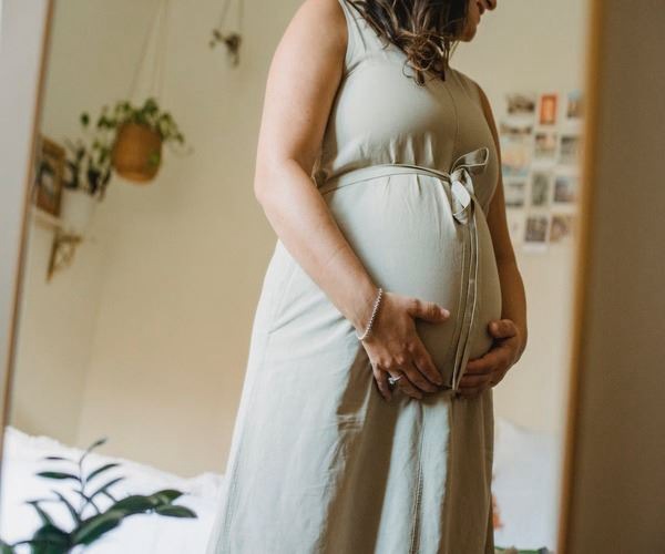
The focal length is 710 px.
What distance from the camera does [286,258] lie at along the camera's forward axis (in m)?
0.75

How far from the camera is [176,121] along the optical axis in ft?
5.27

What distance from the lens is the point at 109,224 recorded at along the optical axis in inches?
58.2

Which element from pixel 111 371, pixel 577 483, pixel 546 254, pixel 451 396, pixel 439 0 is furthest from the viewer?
pixel 111 371

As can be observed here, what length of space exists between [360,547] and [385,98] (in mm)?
452

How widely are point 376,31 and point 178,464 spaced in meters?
0.79

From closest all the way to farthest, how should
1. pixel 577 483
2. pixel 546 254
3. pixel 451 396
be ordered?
pixel 577 483 < pixel 451 396 < pixel 546 254

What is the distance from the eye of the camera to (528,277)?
44.8 inches

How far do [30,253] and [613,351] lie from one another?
835mm

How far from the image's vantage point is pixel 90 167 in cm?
145

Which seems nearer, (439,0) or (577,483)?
(577,483)

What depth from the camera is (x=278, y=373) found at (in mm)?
692

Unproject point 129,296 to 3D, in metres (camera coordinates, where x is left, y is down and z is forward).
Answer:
(0.40, 0.04, 1.41)

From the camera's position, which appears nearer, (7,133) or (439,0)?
(7,133)

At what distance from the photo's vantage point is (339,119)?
29.6 inches

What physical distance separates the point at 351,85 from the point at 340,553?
47 cm

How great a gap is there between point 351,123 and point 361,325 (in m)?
0.22

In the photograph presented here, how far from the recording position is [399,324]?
26.0 inches

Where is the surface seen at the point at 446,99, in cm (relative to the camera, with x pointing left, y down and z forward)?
(-13, -20, 78)

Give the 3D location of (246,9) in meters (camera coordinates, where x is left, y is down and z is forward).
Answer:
(0.16, -0.50, 1.32)

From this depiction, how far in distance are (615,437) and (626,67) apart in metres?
0.34

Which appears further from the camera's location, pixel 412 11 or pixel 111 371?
pixel 111 371

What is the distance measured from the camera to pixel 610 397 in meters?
0.62
